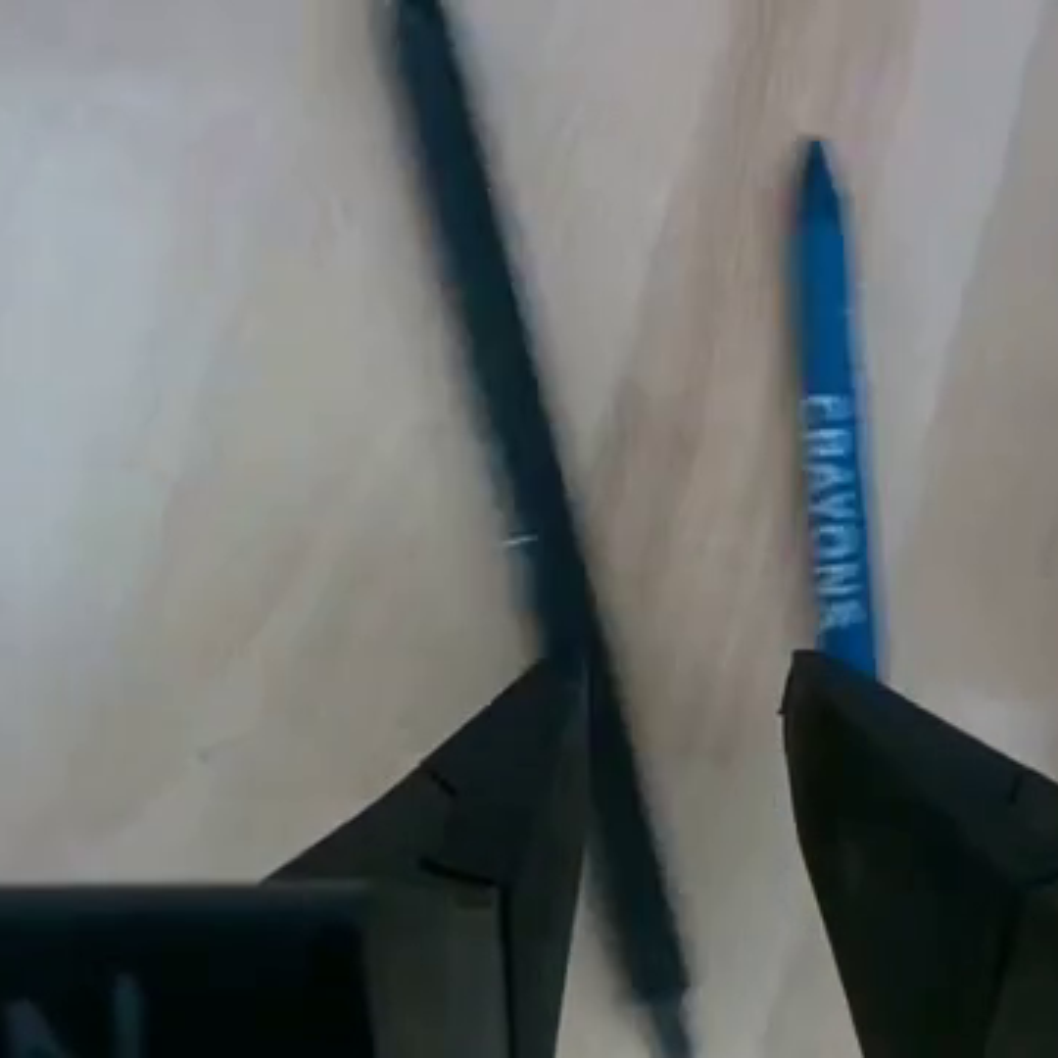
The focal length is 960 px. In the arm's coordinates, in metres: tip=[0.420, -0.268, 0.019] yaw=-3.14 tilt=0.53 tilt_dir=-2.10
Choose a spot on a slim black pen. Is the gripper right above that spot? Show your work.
Slim black pen: pixel (530, 501)
Going straight down, the gripper lands at: (635, 695)
Gap right in the image ≈ -0.015 m
Gap up in the image ≈ 0.025 m
Image right, in the arm's axes = (cos(yaw), sin(yaw)) = (cos(-3.14), sin(-3.14)) = (-1.000, -0.002)
Image up, in the arm's axes = (-sin(yaw), cos(yaw)) = (0.002, -1.000)
Move = gap right * image right + gap up * image up = -0.015 * (-1.000, -0.002) + 0.025 * (0.002, -1.000) = (0.015, -0.025) m
Goal = tip + move = (0.420, -0.268) + (0.015, -0.025) = (0.435, -0.293) m
Distance to move = sqrt(0.015^2 + (-0.025)^2) = 0.029 m
Lined up (within 0.02 m)? 0.029 >= 0.02, so no
